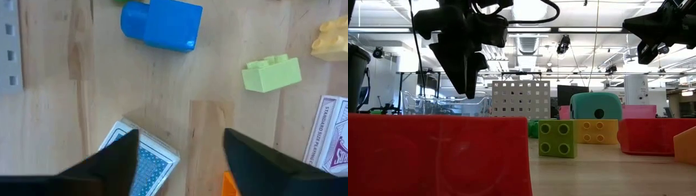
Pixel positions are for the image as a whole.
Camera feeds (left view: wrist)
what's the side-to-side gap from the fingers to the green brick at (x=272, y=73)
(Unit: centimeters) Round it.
Maybe 7 cm to the right.
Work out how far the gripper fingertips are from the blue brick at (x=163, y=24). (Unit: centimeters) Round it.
Approximately 8 cm.
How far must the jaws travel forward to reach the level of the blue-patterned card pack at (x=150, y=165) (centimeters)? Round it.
3 cm along the approach axis.
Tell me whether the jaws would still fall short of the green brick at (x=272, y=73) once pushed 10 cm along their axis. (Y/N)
N
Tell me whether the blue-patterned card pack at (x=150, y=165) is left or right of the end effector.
Left for the blue-patterned card pack at (x=150, y=165).
